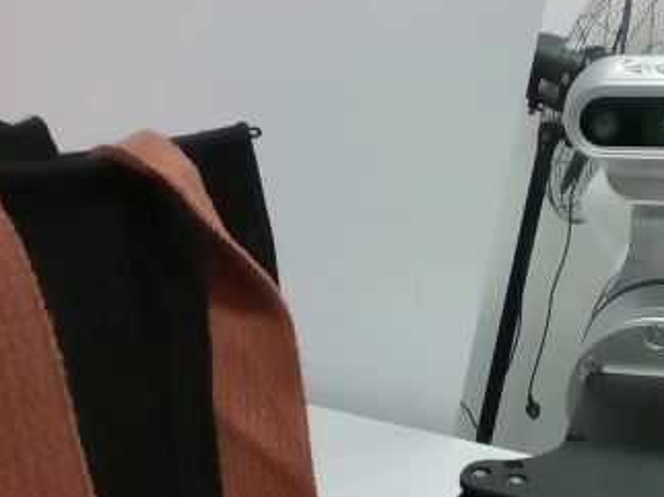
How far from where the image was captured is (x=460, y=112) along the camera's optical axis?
79.6cm

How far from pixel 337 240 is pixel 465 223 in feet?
0.275

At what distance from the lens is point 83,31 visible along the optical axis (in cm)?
82.3

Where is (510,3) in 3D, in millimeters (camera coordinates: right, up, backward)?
(110, 151, -781)

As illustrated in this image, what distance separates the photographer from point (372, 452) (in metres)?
0.747

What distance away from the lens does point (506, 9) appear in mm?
782

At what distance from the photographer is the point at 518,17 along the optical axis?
2.565ft

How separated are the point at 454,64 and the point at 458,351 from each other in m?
0.185

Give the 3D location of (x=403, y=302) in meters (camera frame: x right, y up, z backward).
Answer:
(0.047, -0.035, -0.820)

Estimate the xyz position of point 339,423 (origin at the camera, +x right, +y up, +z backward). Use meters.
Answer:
(0.004, -0.111, -0.787)

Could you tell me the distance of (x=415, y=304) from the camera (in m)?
0.819

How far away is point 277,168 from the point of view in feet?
2.682

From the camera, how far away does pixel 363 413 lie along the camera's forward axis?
2.734 ft

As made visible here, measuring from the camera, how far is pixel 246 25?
0.807 m
